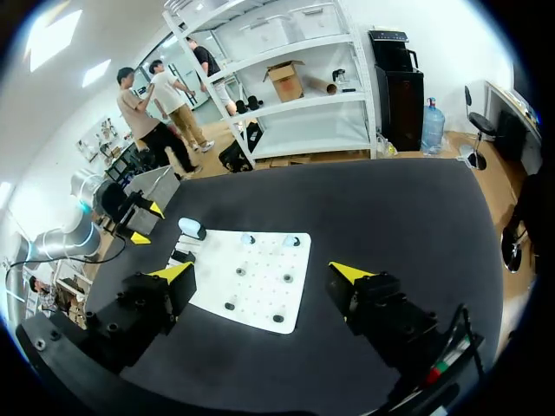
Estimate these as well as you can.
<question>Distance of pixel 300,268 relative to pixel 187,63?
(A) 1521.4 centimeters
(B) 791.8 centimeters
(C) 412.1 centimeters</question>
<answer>C</answer>
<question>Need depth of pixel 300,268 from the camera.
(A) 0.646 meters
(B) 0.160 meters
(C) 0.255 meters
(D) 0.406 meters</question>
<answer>C</answer>
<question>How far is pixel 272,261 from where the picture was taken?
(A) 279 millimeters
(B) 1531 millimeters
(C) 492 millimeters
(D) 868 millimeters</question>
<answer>A</answer>
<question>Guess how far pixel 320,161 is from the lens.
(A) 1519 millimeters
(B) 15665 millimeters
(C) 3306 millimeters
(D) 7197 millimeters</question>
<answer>A</answer>
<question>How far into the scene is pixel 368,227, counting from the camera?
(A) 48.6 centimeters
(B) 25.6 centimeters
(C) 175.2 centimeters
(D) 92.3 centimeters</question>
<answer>B</answer>
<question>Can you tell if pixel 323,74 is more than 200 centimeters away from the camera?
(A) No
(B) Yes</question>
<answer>A</answer>
